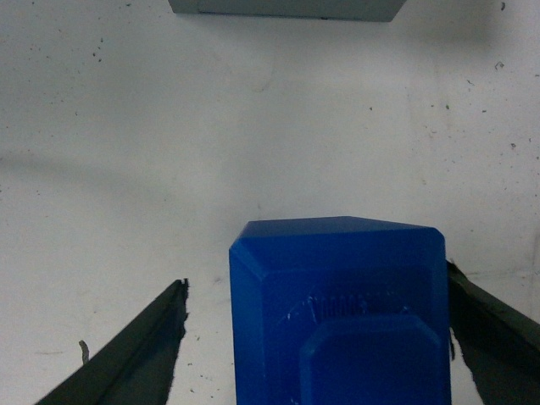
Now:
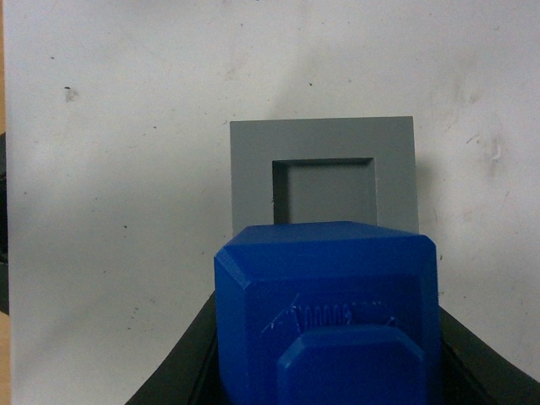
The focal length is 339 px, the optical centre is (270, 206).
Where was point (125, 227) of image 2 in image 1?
out of view
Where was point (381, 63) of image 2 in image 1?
out of view
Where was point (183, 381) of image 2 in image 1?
on the gripper
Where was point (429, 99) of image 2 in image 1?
out of view
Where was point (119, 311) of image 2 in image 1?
out of view
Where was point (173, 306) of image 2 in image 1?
[44, 55]
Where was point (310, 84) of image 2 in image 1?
out of view
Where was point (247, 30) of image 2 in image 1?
out of view
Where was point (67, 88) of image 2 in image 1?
out of view
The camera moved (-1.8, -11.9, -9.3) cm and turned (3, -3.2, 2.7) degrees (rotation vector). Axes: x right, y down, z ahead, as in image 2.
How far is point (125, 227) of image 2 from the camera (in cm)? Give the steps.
Same point in image 1: out of view, so can't triangulate
Depth: about 23.7 cm
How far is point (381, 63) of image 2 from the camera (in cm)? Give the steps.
Same point in image 1: out of view, so can't triangulate
Depth: about 24.5 cm
